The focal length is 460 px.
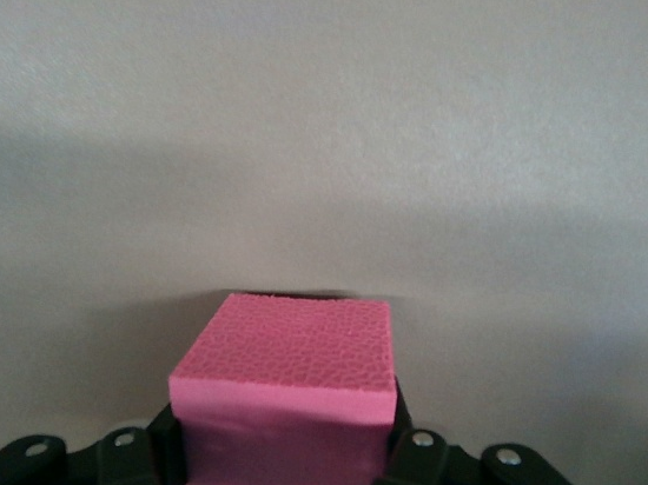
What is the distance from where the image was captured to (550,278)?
0.20 m

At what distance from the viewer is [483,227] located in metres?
0.19

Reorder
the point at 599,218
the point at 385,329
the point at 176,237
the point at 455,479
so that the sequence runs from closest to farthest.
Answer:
the point at 455,479 < the point at 385,329 < the point at 176,237 < the point at 599,218

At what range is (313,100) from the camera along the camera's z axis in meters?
0.17

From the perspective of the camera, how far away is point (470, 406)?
20.4 cm

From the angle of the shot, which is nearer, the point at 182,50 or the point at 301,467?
the point at 301,467

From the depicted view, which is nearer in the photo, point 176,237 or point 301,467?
point 301,467

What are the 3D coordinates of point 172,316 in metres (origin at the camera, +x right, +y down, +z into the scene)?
(-0.059, 0.029, 0.179)

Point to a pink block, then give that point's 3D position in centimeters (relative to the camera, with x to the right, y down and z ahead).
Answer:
(285, 404), at (-1.0, 4.2, 11.9)

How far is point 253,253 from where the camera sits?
0.18m

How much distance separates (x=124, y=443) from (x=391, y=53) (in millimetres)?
154

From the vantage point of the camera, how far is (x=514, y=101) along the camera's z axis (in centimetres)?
18.1

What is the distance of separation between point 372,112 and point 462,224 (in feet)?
0.19

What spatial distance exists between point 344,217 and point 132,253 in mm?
82

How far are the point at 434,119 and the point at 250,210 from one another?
8.0 centimetres

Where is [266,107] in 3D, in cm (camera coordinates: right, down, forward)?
(-2.1, -5.0, 17.0)

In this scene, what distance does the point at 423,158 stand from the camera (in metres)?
0.18

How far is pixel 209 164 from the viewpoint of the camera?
0.17 m
